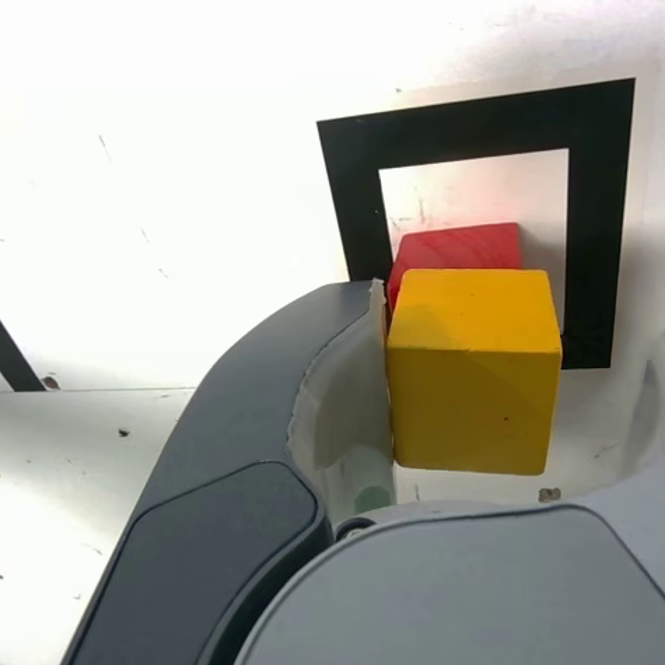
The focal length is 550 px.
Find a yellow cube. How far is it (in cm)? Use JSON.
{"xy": [475, 339], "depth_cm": 12.1}
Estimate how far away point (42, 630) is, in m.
0.44
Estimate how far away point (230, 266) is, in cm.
21.5
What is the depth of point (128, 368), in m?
0.26
